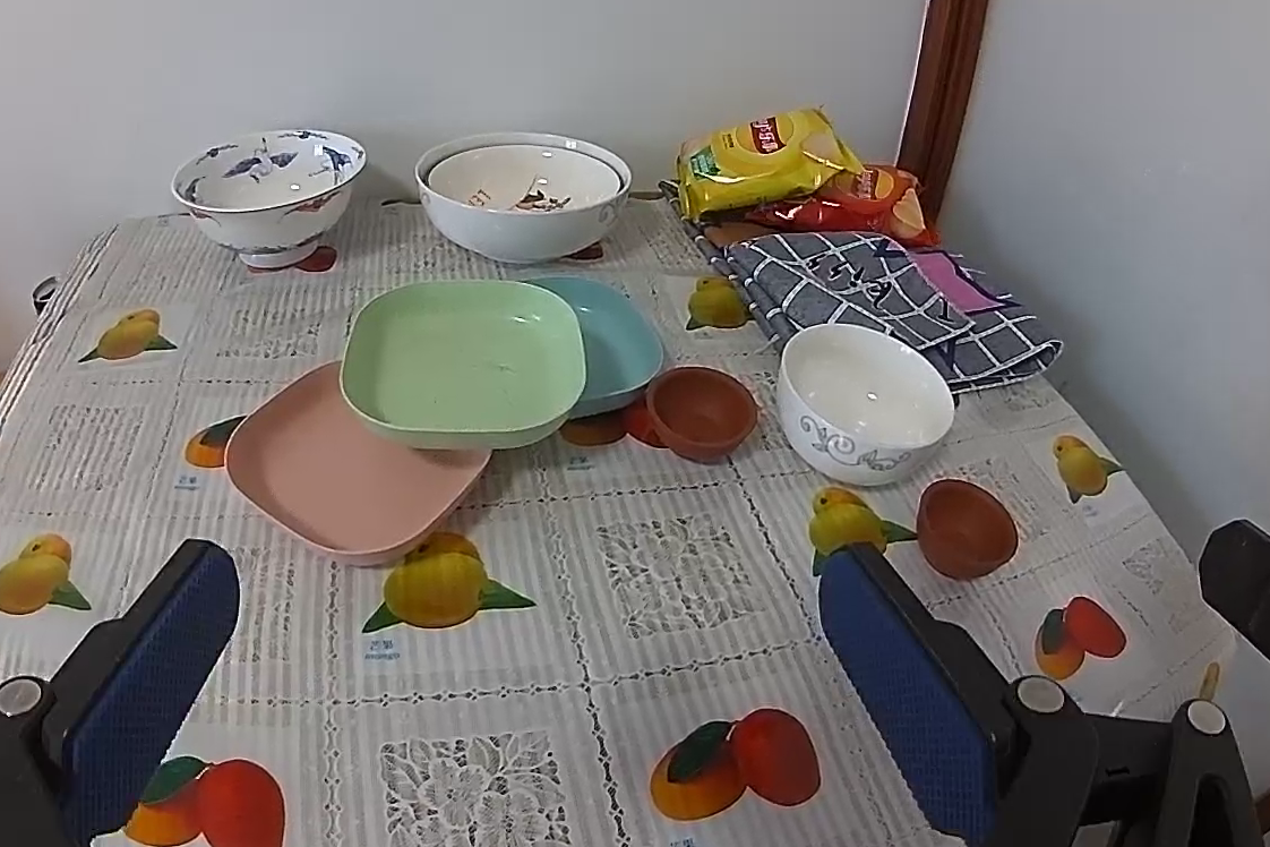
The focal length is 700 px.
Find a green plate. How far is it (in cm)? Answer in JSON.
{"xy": [444, 365], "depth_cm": 44.5}
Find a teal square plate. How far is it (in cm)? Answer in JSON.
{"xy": [627, 354], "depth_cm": 50.4}
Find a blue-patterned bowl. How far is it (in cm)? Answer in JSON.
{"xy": [281, 217], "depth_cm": 53.6}
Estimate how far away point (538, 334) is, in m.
0.455
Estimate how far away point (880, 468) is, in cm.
37.6
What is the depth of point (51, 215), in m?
0.654
